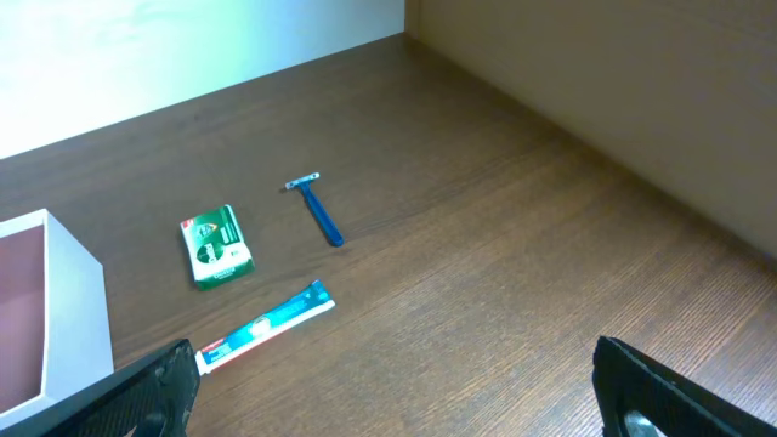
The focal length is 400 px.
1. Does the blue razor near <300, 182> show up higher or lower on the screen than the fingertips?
Higher
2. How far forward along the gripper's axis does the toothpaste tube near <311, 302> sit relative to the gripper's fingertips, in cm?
Around 24.2 cm
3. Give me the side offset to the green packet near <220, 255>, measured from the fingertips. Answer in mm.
Left 170 mm
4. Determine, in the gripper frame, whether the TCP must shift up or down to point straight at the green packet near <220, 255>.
Down
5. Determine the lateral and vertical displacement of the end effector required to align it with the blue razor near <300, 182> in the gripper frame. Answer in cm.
Left 11.0 cm / down 9.6 cm
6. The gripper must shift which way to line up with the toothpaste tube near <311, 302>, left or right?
Left
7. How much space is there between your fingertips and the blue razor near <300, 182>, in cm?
Around 42.5 cm
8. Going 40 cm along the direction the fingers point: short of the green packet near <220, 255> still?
No
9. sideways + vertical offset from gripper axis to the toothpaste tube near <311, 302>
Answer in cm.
Left 7.3 cm / down 16.4 cm
